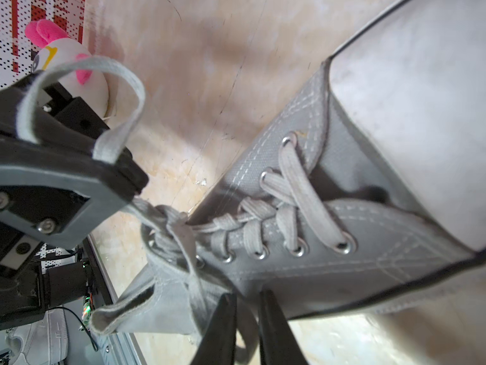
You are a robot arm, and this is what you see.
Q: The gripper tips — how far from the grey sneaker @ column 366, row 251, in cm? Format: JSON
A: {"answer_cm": 5.7}
